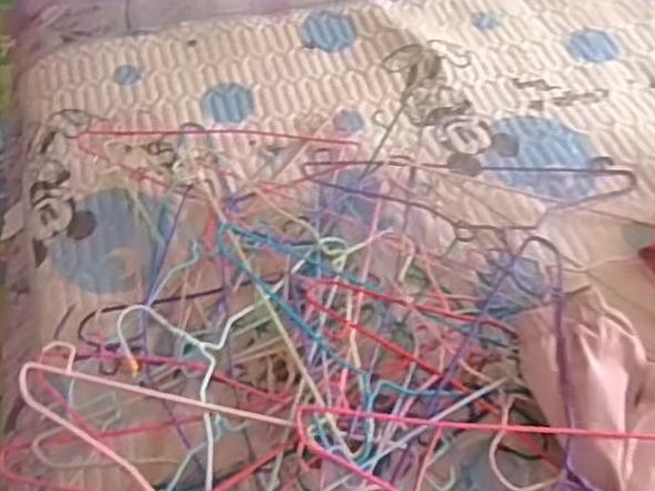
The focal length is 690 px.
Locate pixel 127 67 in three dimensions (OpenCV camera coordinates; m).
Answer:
(-0.301, -0.268, 0.986)

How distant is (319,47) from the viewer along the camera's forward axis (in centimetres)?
105.3

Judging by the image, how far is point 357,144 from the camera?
37.84 inches

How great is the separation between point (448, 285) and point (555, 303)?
0.116m

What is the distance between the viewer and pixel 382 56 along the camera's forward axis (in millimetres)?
1050

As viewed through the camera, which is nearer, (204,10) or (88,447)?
(88,447)

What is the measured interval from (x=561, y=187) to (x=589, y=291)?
22.0cm

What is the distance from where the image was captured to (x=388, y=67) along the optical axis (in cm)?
104.1

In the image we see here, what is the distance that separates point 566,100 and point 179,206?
58.7cm

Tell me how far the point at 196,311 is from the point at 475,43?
0.611m

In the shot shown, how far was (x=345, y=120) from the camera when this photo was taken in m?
0.984

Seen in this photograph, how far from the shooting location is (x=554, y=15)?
1146mm

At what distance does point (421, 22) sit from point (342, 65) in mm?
157

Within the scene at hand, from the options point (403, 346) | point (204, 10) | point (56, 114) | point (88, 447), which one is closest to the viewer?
point (88, 447)

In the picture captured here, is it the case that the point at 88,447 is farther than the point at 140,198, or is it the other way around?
the point at 140,198

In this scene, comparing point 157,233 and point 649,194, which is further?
point 649,194

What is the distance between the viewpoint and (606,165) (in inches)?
38.82

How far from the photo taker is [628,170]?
38.71 inches

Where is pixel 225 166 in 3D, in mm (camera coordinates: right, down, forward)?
(-138, -107, 914)

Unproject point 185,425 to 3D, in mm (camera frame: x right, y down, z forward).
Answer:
(-151, 185, 737)

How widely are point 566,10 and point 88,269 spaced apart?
0.859 meters

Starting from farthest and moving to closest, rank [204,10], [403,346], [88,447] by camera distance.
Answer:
1. [204,10]
2. [403,346]
3. [88,447]

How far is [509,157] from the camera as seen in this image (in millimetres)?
973
